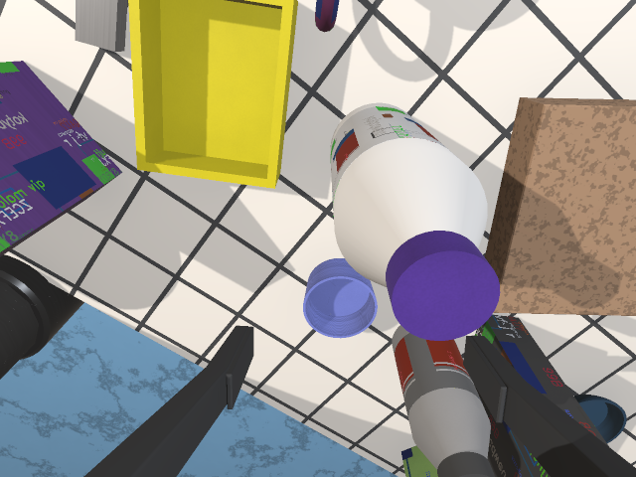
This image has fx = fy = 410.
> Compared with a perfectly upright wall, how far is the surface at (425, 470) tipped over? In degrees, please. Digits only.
0
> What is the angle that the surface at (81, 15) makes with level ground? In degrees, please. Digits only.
0
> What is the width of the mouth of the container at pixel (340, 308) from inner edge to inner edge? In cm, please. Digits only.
4.9
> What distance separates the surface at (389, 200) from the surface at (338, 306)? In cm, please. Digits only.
18.9
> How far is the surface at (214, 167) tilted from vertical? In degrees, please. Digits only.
1
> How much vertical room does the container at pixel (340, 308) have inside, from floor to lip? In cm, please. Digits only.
2.2
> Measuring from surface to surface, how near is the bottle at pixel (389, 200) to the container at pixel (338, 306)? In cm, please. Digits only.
5.1
